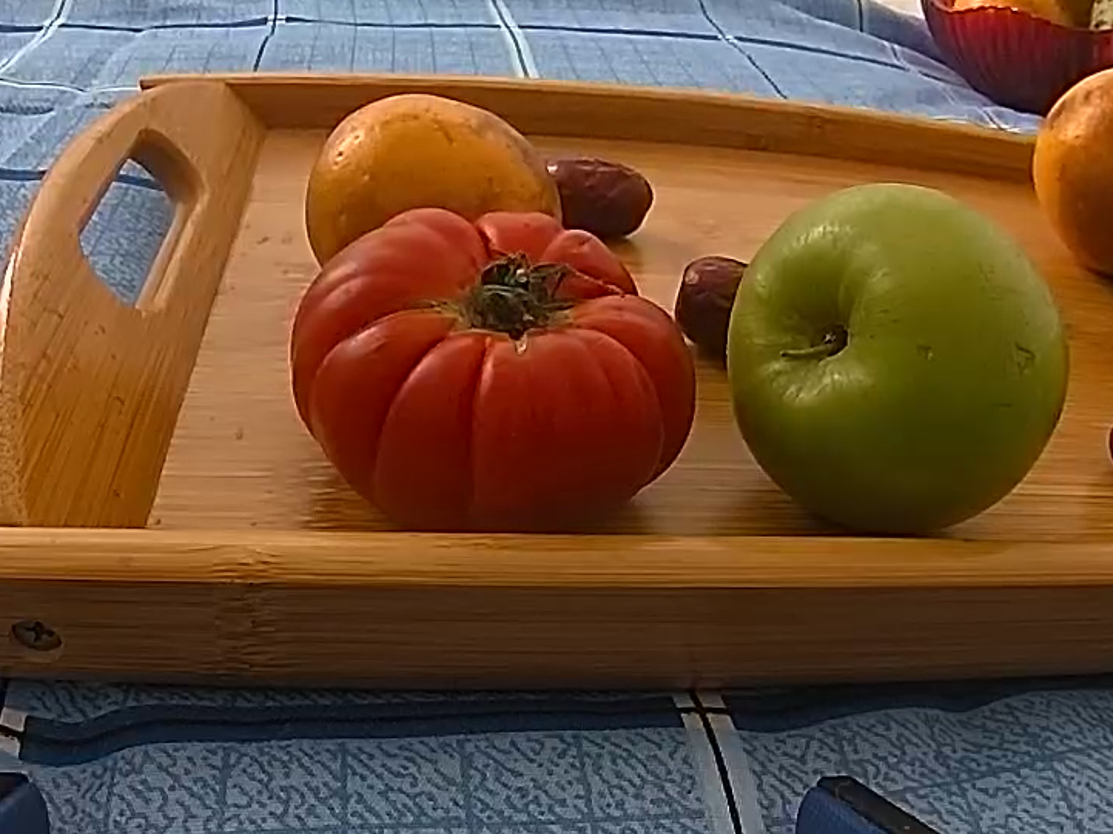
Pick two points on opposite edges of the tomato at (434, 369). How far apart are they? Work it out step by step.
Physical span ≈ 6.4 cm
Edges: (292, 369), (692, 369)
Apparent span = 692 − 292 = 400 px
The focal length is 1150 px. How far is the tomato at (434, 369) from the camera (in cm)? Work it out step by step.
Distance = focal length × physical span ÷ apparent span = 1150 × 6.4 ÷ 400 = 18.4 cm
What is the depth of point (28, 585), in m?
0.15
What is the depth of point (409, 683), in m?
0.17
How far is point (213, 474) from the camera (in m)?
0.20
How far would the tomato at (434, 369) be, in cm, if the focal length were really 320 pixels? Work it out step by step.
Distance = focal length × physical span ÷ apparent span = 320 × 6.4 ÷ 400 = 5.1 cm
